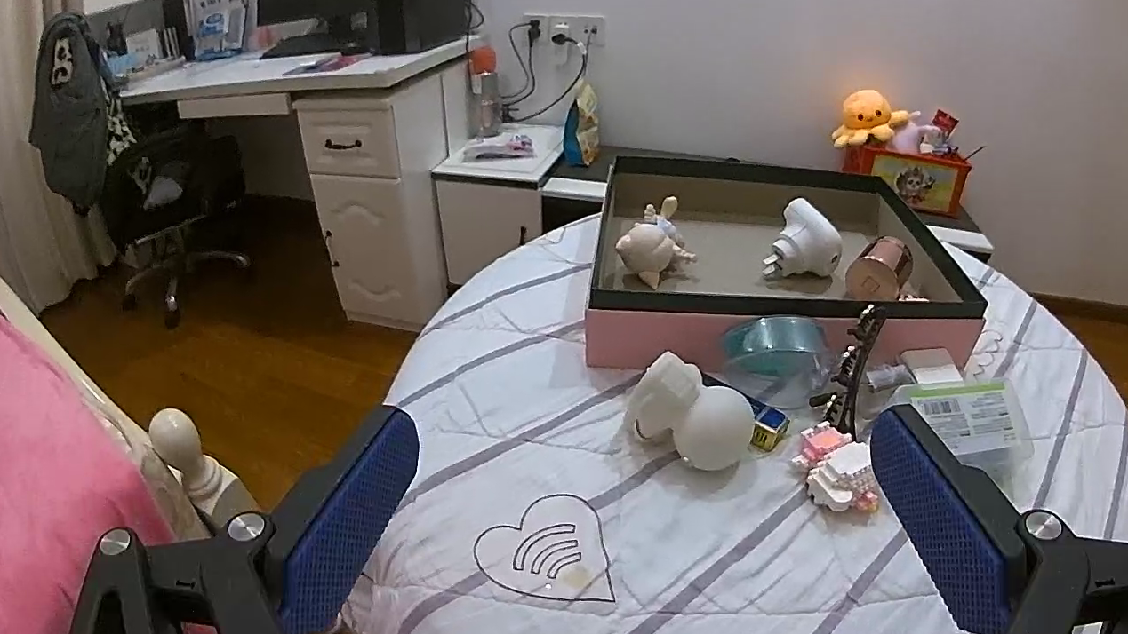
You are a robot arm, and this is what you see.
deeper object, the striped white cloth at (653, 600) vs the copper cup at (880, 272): the copper cup
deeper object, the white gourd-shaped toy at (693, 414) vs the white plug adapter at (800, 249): the white plug adapter
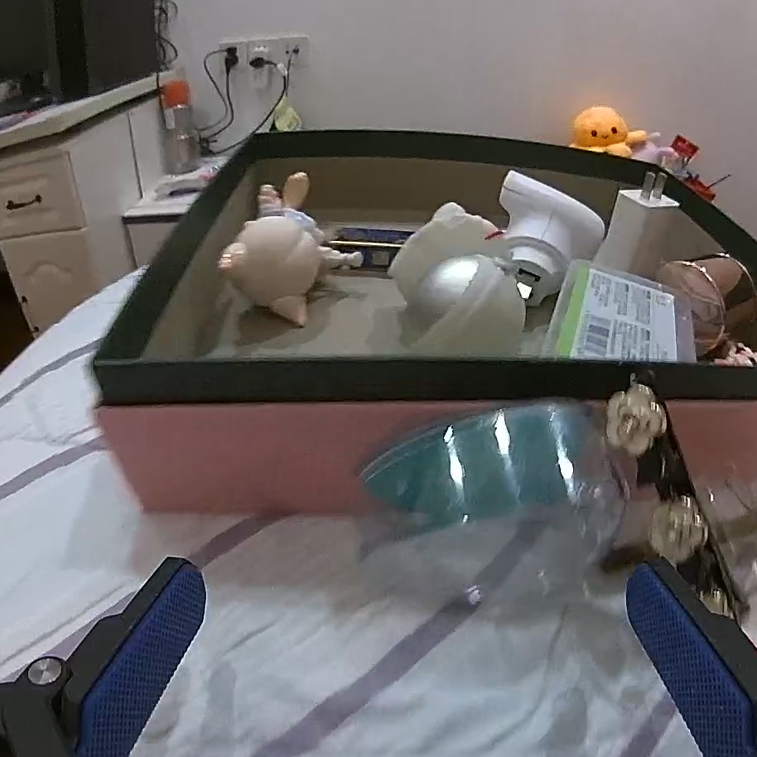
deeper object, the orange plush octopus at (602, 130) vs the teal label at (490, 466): the orange plush octopus
